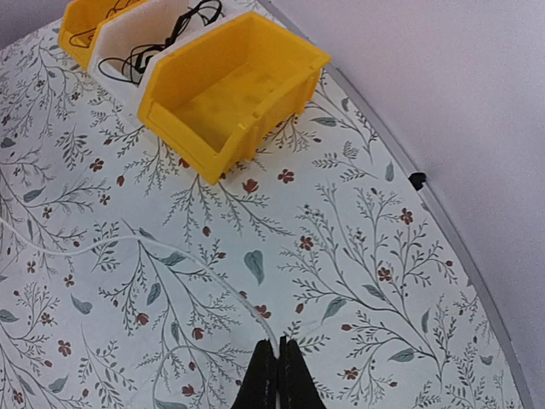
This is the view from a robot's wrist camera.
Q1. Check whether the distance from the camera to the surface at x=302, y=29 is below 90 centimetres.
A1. Yes.

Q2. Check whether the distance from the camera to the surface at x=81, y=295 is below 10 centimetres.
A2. No.

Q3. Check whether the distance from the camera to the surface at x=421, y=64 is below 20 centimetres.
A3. No.

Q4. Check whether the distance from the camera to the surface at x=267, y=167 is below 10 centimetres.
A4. No.

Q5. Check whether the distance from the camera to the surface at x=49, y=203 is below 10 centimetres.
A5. No.

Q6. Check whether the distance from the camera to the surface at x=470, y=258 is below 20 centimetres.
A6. No.

